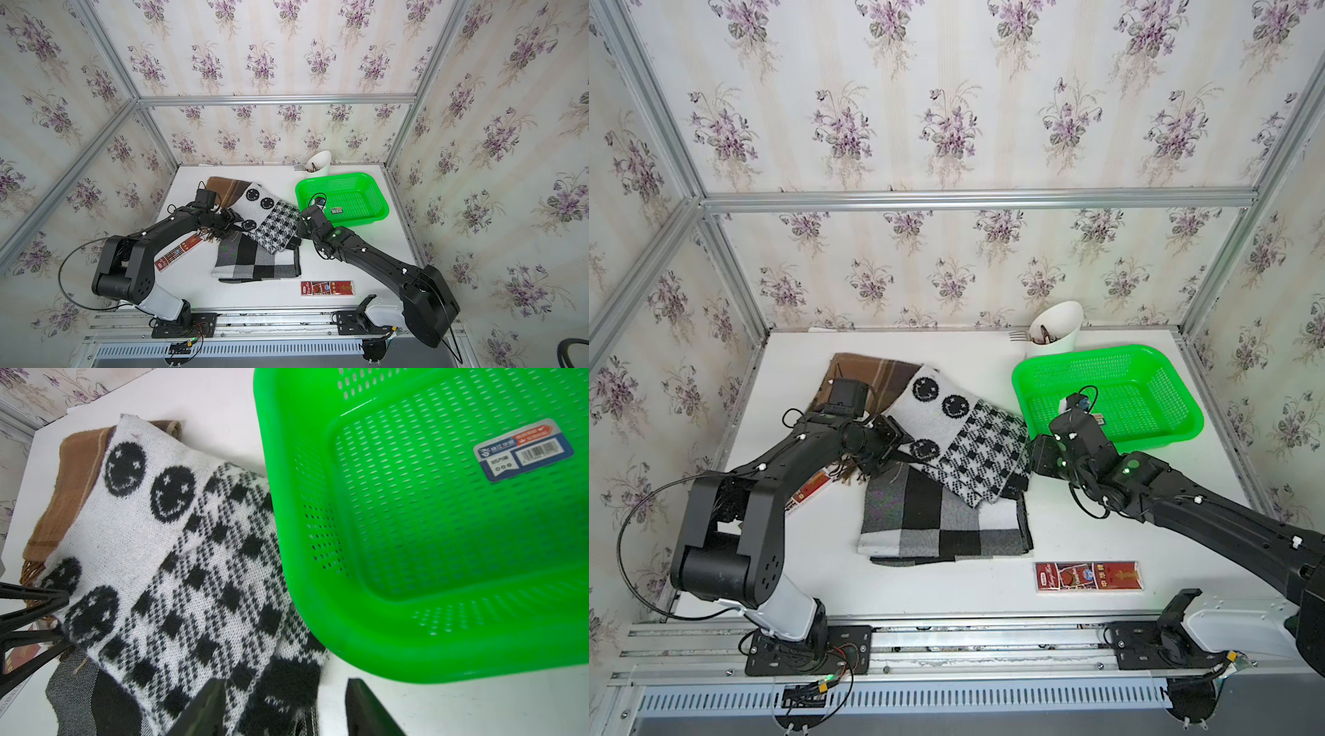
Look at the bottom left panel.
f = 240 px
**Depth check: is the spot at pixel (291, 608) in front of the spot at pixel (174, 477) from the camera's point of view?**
Yes.

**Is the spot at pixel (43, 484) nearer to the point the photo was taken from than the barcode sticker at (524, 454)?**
No.

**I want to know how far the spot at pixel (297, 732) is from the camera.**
19.5 centimeters.

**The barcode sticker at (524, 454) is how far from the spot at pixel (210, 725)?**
28.0 centimeters.

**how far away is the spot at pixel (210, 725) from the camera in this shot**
8.0 centimeters.

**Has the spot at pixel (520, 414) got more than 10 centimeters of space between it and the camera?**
Yes.

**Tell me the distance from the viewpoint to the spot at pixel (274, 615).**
19.7 centimeters.

